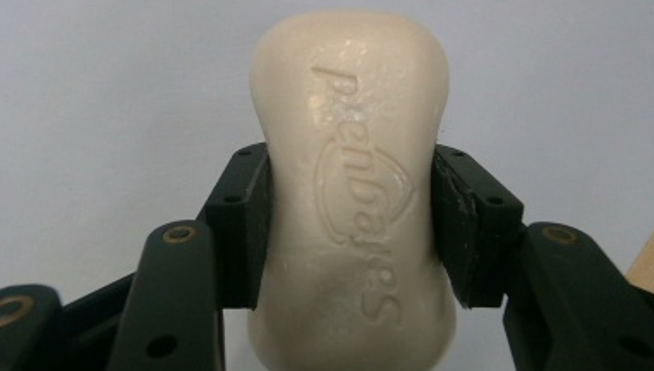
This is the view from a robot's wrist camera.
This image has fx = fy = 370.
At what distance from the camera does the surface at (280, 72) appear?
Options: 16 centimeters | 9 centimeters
9 centimeters
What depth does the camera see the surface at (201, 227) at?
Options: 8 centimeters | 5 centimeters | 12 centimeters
8 centimeters
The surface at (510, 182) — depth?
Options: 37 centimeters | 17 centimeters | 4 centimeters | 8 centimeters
17 centimeters
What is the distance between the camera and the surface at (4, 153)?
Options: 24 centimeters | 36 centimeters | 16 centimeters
16 centimeters
